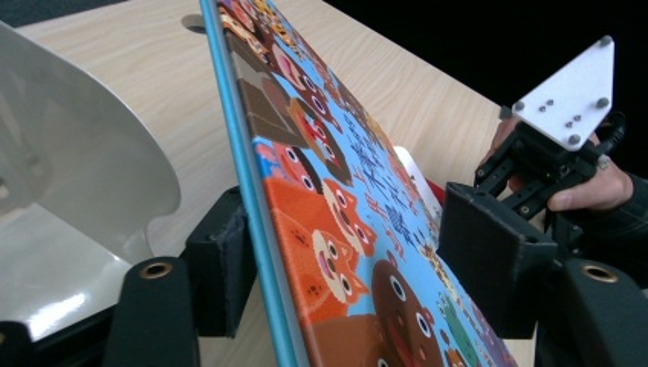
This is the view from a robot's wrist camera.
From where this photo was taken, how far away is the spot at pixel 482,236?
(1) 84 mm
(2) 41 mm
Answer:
(1)
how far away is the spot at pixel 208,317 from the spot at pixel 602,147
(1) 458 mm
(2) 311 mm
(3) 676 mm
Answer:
(2)
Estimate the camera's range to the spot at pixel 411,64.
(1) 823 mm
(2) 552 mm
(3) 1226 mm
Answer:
(2)
